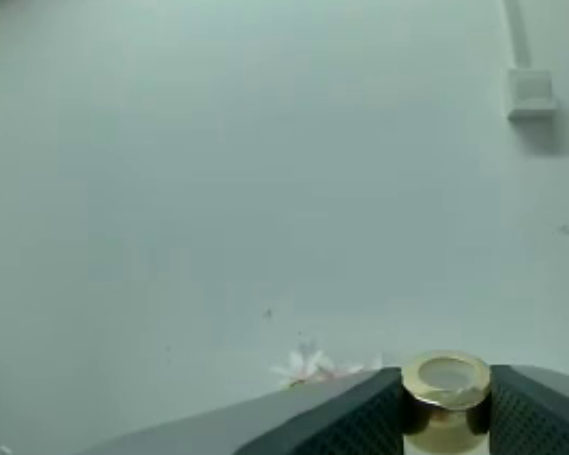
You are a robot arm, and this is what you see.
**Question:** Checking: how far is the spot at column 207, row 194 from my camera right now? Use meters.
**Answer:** 0.65 m from the camera.

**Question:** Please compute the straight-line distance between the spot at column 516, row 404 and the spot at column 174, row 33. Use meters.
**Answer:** Straight line: 0.86 m.

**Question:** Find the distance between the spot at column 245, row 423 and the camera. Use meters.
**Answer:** The depth is 0.08 m.

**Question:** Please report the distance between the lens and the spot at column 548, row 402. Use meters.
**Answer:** I'd say 0.06 m.

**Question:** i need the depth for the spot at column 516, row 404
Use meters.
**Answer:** It's roughly 0.07 m from the lens.

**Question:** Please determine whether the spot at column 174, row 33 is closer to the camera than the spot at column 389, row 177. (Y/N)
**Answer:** N

